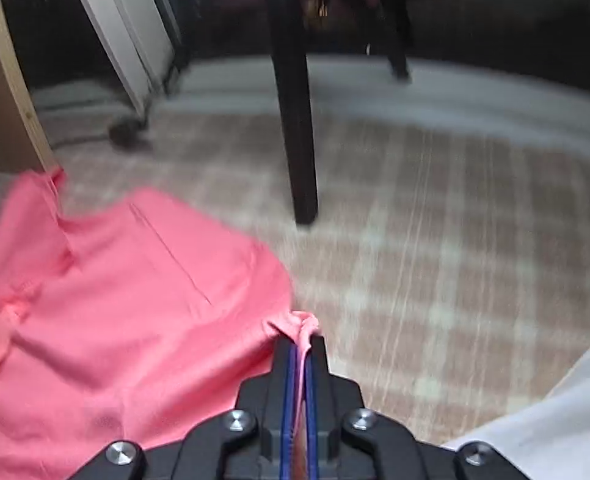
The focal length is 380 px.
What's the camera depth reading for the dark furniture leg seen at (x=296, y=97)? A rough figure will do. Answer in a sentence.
That's 19 cm.
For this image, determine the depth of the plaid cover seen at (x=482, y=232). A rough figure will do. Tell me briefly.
23 cm, roughly.
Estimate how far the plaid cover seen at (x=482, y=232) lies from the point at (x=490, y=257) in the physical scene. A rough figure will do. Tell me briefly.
Straight line: 2 cm.
